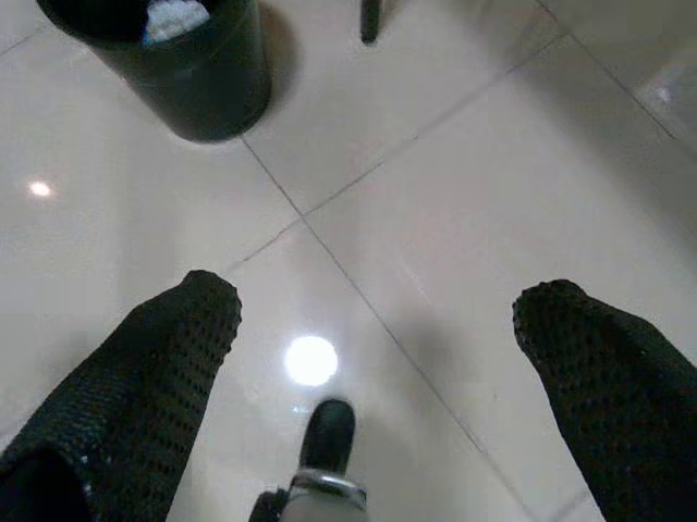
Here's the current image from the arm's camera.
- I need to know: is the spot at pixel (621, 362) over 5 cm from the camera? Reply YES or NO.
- YES.
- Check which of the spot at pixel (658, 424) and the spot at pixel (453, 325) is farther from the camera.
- The spot at pixel (453, 325).
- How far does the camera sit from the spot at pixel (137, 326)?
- 7.3 cm.
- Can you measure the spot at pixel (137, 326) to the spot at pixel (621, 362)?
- 7.9 cm.
